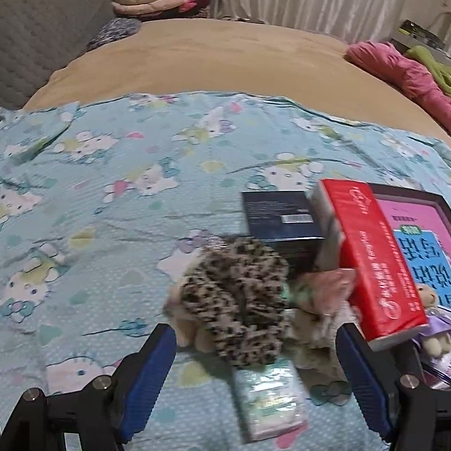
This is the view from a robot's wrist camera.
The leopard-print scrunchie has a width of 86 mm.
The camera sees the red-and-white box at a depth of 239 mm.
